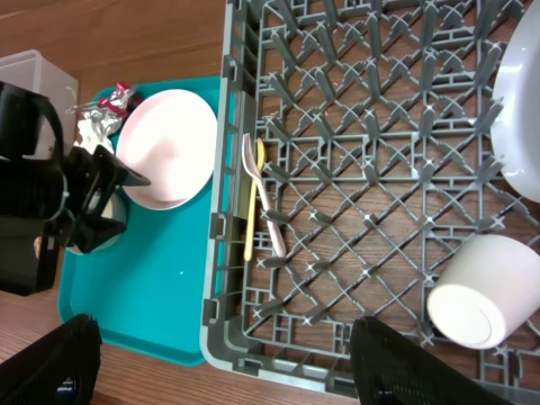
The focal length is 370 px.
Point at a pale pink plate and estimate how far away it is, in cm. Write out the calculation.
Location: (168, 136)
Edge pixels: (166, 90), (166, 208)
Apparent size = 208 − 90 = 118 px
Real size ≈ 18.5 cm
Depth = focal length × real size ÷ apparent size = 370 × 18.5 ÷ 118 = 58.0 cm
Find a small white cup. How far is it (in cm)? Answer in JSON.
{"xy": [493, 288], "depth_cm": 28.0}
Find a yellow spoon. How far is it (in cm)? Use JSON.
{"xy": [261, 145], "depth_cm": 47.1}
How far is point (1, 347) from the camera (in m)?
0.679
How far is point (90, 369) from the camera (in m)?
0.091
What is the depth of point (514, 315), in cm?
27.8
